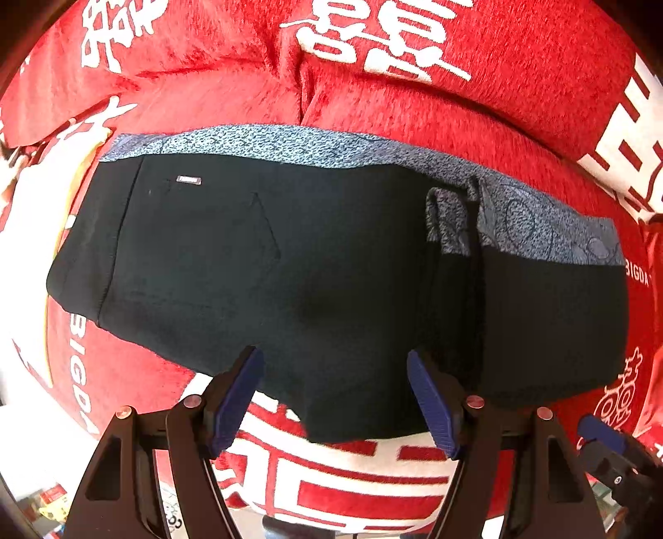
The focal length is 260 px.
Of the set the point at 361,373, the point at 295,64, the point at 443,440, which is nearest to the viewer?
the point at 443,440

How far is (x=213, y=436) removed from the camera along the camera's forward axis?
61 mm

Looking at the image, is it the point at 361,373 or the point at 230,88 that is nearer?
the point at 361,373

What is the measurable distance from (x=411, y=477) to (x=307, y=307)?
162mm

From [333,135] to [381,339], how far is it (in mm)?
153

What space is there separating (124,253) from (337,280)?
0.589ft

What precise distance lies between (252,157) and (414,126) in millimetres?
157

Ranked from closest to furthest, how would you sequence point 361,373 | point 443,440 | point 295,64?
point 443,440 → point 361,373 → point 295,64

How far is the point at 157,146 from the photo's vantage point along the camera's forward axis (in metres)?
0.158

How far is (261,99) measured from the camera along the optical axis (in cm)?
22.5

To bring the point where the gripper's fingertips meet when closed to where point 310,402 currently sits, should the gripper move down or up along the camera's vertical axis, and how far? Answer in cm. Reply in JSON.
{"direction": "down", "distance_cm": 4.1}

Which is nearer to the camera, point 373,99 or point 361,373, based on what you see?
point 361,373

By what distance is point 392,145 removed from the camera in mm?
172

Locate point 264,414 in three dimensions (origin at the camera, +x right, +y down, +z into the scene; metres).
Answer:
(-0.055, 0.105, 0.178)

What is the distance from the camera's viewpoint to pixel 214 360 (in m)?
0.166

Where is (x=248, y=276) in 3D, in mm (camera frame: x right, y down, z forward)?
(-59, -4, 172)

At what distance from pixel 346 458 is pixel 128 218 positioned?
264 mm

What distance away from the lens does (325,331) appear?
0.522 ft

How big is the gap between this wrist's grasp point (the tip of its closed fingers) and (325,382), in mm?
34

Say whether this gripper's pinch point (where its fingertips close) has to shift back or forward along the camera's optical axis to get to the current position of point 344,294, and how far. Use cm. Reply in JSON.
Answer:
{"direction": "forward", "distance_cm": 3.1}

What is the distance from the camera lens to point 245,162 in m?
0.177

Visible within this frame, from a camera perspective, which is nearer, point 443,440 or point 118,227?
point 443,440

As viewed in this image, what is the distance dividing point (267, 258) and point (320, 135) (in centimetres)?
10.4

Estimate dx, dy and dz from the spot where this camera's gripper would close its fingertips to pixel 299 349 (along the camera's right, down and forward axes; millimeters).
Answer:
(-21, 8, 30)

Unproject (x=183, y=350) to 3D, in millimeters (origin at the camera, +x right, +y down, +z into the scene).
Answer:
(-113, 52, 165)

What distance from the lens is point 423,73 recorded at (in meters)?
0.169

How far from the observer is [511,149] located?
0.201 m
